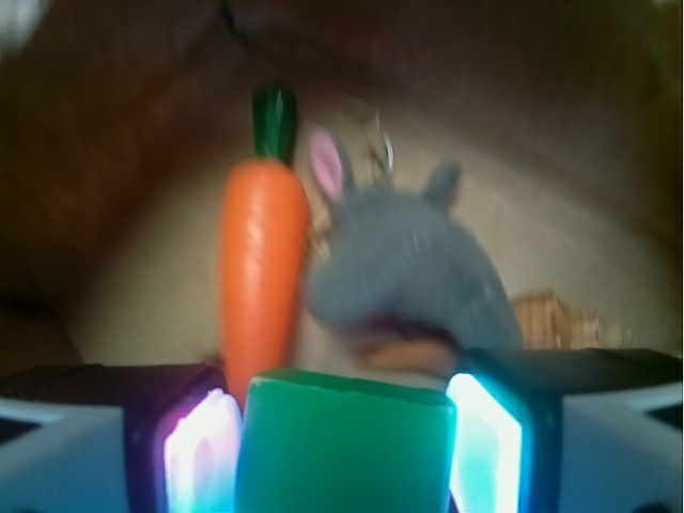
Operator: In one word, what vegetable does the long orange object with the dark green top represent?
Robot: Carrot
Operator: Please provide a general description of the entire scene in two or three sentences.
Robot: The photograph shows a somewhat blurry view of several objects on a pale brown surface, including a toy-like carrot and a grey animal-shaped object with ears. In the foreground, a green block-like object sits between two dark gripper jaws, beside bright glowing areas. The surroundings are dark brown.
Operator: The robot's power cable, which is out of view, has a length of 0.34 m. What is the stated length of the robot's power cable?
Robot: 0.34 m
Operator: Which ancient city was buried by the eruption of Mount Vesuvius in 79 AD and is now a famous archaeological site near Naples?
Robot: The city was Pompeii.
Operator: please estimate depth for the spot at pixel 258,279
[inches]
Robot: 4.3
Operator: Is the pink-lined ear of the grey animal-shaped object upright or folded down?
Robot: Upright
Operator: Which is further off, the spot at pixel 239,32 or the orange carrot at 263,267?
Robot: spot at pixel 239,32
